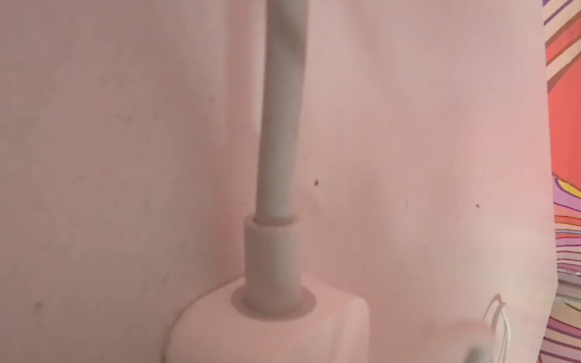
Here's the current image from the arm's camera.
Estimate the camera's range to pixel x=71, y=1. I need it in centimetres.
6
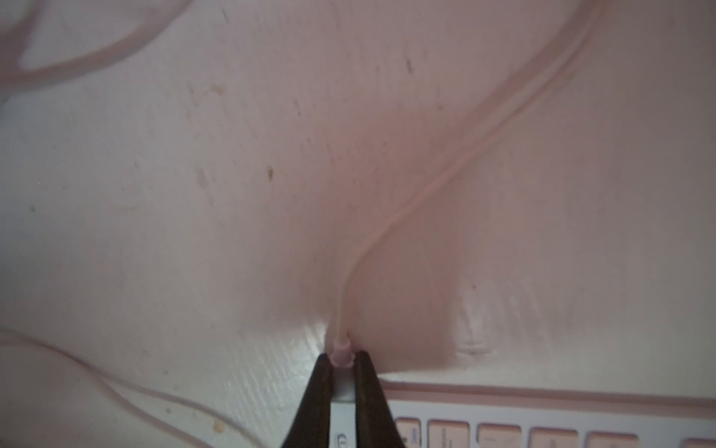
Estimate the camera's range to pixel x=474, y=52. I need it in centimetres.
7
